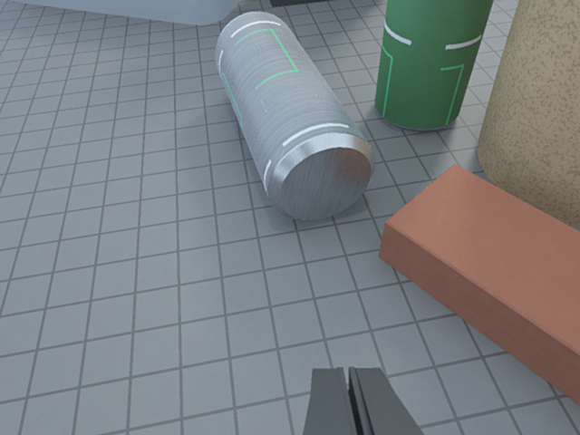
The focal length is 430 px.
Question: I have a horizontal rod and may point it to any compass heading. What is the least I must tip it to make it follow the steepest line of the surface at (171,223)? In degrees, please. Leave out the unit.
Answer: 0

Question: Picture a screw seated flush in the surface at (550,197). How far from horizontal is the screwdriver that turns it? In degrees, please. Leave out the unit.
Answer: 4

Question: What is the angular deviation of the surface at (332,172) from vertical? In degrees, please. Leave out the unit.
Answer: 0

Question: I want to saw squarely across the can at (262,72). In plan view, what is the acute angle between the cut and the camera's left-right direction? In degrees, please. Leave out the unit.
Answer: 15

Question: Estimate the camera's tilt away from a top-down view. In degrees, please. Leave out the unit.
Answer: 41

